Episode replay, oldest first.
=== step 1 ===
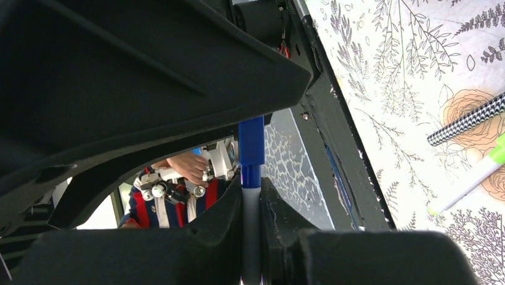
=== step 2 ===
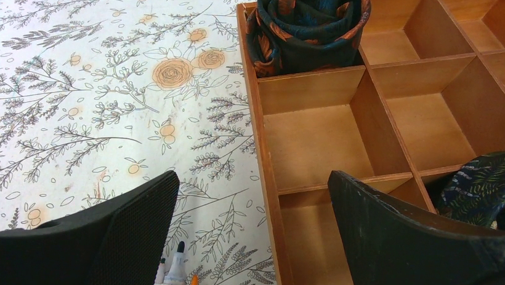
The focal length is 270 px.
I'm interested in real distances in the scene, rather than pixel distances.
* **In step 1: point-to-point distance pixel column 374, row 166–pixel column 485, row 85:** 13.1cm.
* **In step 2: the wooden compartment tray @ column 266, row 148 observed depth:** 16.4cm.
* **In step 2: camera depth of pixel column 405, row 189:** 16.2cm.
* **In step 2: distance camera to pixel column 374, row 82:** 18.6cm.
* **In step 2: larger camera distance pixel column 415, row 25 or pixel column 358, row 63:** Pixel column 415, row 25.
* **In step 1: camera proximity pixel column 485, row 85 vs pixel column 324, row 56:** Pixel column 485, row 85.
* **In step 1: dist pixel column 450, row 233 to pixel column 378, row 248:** 23.1cm.
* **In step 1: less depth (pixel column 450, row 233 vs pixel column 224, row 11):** Pixel column 450, row 233.
